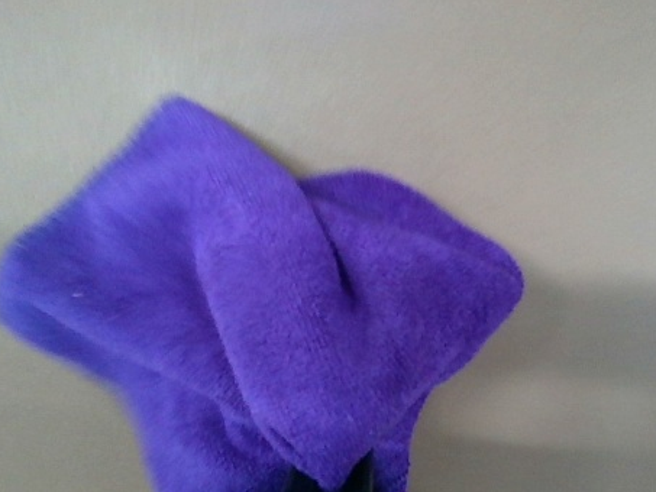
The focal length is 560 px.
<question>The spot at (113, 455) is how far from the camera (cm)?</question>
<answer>~20.8 cm</answer>
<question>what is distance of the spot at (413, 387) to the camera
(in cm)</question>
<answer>~13.2 cm</answer>
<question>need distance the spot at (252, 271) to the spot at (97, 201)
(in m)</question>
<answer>~0.059 m</answer>
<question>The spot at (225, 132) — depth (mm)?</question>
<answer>~168 mm</answer>
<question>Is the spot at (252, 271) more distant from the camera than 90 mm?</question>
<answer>yes</answer>
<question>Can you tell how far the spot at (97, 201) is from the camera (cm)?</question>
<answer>~16.9 cm</answer>
